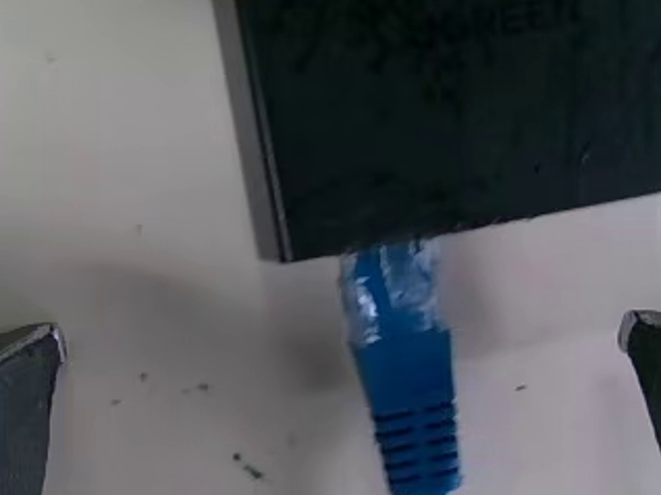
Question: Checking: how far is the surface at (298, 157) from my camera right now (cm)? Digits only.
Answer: 8.5

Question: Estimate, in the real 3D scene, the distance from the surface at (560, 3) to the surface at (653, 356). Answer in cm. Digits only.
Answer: 4.0

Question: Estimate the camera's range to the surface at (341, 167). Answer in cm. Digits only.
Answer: 8.7

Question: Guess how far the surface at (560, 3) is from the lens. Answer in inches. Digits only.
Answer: 3.6

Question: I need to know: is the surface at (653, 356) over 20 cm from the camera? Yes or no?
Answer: no

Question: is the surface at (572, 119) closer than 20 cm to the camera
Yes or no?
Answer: yes

